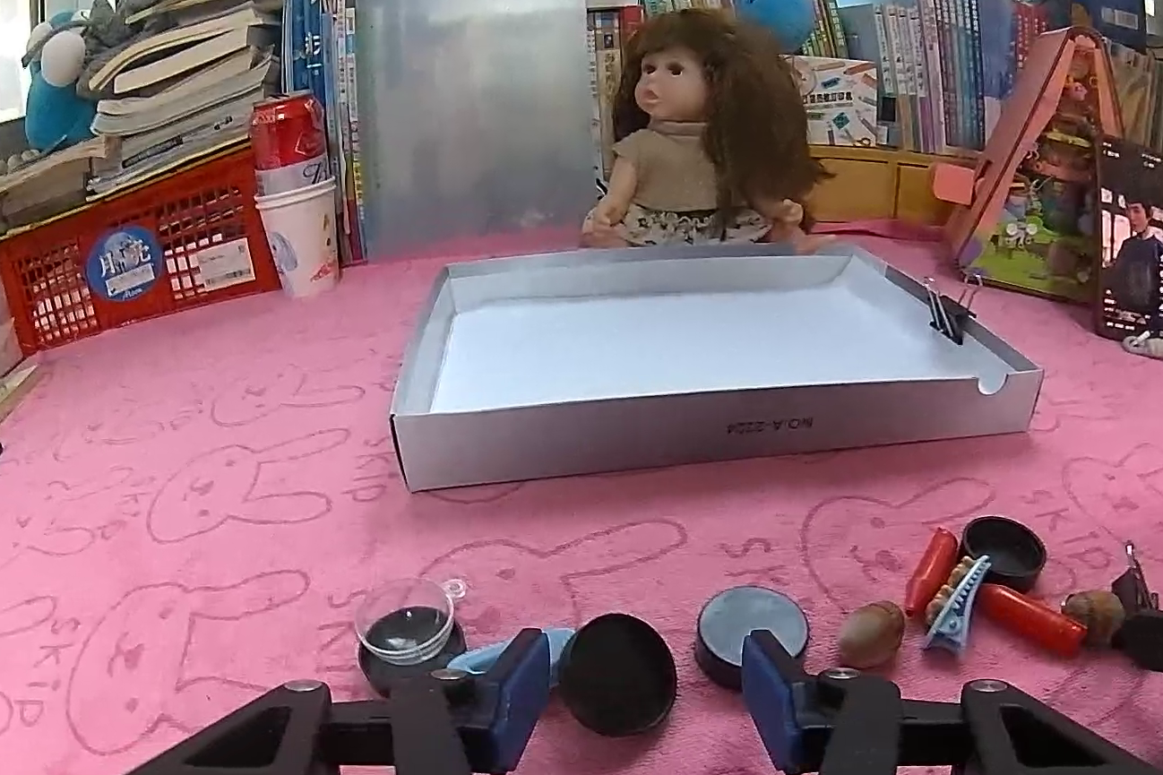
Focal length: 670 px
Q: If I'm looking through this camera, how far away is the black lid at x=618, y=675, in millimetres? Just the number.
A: 169
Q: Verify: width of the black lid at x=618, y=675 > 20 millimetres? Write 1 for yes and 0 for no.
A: 1
